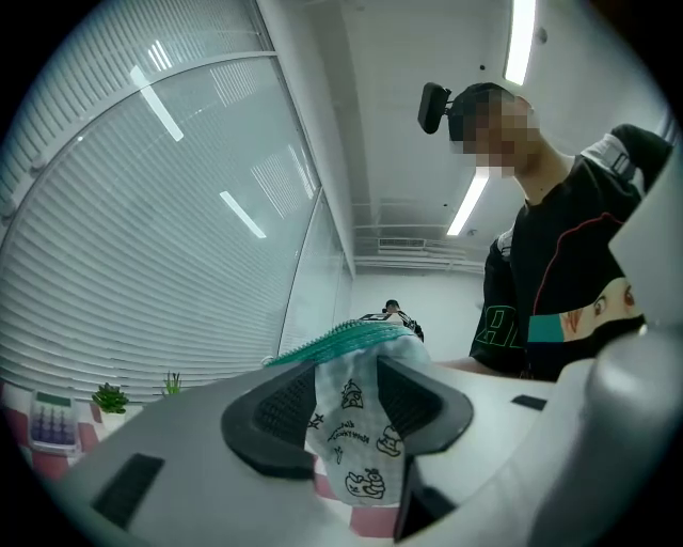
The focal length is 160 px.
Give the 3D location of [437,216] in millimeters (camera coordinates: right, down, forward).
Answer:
(1680, -1058, 2551)

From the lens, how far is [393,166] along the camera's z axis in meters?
1.932

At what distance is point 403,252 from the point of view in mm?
2981

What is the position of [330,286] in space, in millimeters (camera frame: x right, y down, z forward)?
(-140, 126, 1769)

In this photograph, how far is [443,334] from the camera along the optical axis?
2732 mm

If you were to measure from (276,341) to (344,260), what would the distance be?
1.720 m

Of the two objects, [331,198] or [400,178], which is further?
[400,178]

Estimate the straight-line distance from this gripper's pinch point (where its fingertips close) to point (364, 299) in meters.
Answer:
3.140

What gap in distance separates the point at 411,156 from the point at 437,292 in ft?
8.560

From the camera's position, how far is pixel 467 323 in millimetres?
2754

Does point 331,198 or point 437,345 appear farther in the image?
point 437,345

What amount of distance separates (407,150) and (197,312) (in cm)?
250.8

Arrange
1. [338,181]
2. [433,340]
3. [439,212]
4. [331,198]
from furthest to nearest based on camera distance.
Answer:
[433,340], [439,212], [338,181], [331,198]

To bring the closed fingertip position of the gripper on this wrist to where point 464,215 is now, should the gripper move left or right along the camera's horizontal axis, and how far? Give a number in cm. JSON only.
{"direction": "right", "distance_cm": 164.2}

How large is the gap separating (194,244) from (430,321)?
3.458m

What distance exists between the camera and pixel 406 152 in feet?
5.614

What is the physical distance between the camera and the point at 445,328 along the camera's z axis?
2.780 meters

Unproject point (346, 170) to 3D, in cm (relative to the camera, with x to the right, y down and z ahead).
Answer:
(4.9, -154.8, 212.7)

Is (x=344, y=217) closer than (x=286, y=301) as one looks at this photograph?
No

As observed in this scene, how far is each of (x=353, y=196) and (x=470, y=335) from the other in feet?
11.402

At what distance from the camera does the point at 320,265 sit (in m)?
1.456

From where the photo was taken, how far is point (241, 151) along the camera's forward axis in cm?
49.9

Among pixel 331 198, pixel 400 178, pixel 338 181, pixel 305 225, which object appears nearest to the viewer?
pixel 305 225

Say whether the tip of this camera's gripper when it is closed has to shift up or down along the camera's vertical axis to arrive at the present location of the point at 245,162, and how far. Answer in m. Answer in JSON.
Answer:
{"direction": "up", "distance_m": 0.527}

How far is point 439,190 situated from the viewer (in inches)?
83.02

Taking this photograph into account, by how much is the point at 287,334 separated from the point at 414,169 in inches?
97.89

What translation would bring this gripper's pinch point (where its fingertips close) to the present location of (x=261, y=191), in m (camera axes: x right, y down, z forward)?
(-0.390, -0.449, 0.555)
